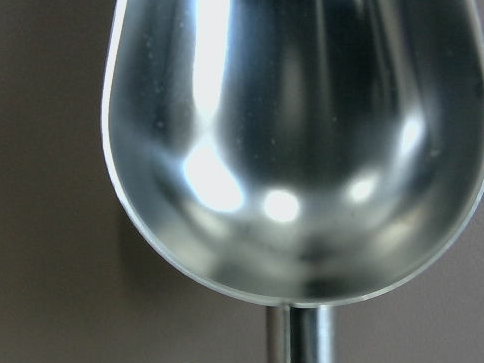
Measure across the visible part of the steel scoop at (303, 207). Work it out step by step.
Actual span ≈ 9.5 cm
Edges: (124, 207), (475, 207)
Apparent span = 475 - 124 = 351 px
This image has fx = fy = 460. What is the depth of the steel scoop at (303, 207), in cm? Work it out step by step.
Depth = focal length · actual span / apparent span = 460 · 9.5 / 351 = 12.5 cm
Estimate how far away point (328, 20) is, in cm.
13.6
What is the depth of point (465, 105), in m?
0.137
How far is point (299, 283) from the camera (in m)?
0.118
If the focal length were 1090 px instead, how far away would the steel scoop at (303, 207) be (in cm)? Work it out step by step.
Depth = focal length · actual span / apparent span = 1090 · 9.5 / 351 = 29.5 cm
